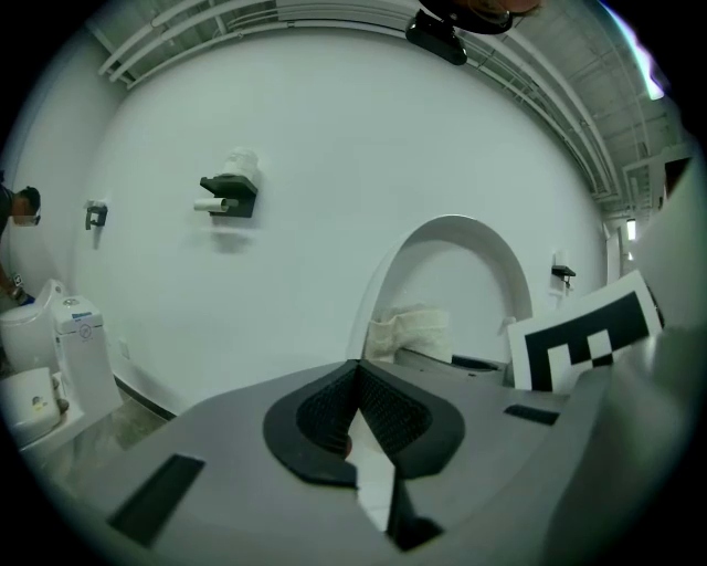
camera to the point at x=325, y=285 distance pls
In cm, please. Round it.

The camera sees the point at x=325, y=285 at a depth of 50 cm.

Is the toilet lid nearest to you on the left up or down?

I can't tell for certain, as the toilet is cut off at the edge of your view.

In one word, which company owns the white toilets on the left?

Unknown; the photo can't show who owns them.

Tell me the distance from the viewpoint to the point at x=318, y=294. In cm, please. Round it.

The distance from the camera to the point at x=318, y=294 is 50 cm.

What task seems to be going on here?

Possibly a bathroom-related task, such as toilet cleaning practice.

